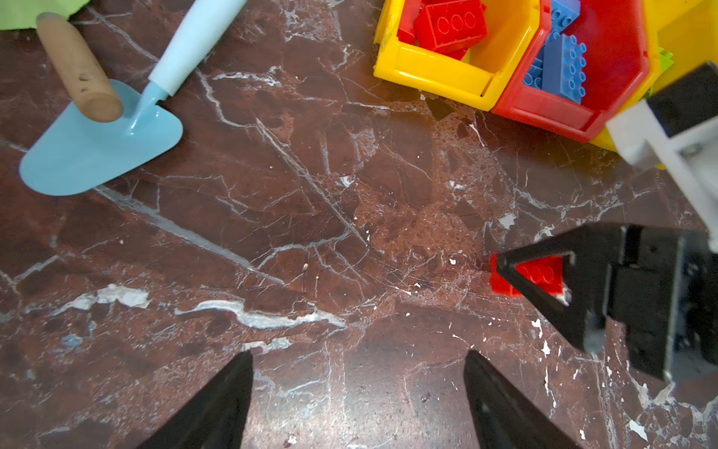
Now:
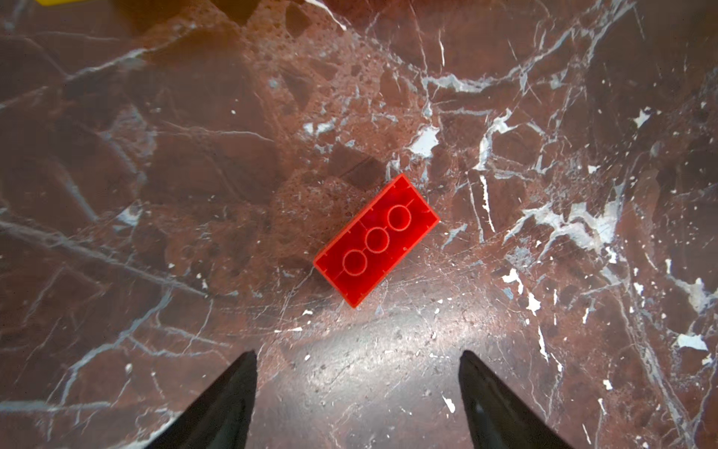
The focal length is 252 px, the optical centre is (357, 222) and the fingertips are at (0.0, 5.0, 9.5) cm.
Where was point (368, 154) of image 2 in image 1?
[477, 211]
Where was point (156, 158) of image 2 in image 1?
[372, 159]
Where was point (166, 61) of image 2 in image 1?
[396, 118]
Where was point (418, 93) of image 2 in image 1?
[510, 194]
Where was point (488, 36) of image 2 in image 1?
[549, 184]
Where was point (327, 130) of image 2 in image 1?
[460, 189]
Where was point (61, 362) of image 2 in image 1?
[271, 242]
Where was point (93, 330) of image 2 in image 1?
[297, 232]
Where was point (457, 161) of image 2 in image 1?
[521, 239]
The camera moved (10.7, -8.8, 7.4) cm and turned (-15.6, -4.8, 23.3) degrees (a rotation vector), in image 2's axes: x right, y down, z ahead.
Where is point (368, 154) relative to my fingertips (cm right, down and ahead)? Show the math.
Same point in image 1: (477, 211)
Lens distortion: small
With the camera's turn undone = (477, 211) rotated by (15.6, 4.8, -23.3) degrees = (484, 81)
Shift in x = 484 - 368 = 116 px
Pixels from centre = 484 - 357 = 127 px
Depth = (focal length * move right - pixels from centre * move ahead) / shift = (252 * 10.7 - 127 * 7.4) / 116 = (2696.4 - 939.8) / 116 = 1756.6 / 116 = 15.1 cm
Right of the camera ~ 0.7 cm
Down from the camera ~ -3.9 cm
Offset = (right, down, depth) - fingertips = (0.7, -3.9, 15.1) - (0.0, 5.0, 9.5) = (0.7, -8.9, 5.6) cm
If I closed now, would that point be between the fingertips? no
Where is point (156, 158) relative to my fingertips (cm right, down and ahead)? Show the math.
Same point in image 1: (372, 159)
Lens distortion: small
With the camera's turn undone = (372, 159) rotated by (15.6, 4.8, -23.3) degrees = (351, 75)
Shift in x = 351 - 156 = 195 px
Pixels from centre = 351 - 357 = -6 px
Depth = (focal length * move right - pixels from centre * move ahead) / shift = (252 * 10.7 - (-6) * 7.4) / 195 = (2696.4 - (-44.4)) / 195 = 2740.8 / 195 = 14.1 cm
Right of the camera ~ -11.3 cm
Down from the camera ~ -3.4 cm
Offset = (right, down, depth) - fingertips = (-11.3, -3.4, 14.1) - (0.0, 5.0, 9.5) = (-11.3, -8.4, 4.6) cm
If I closed now, would that point be between the fingertips? no
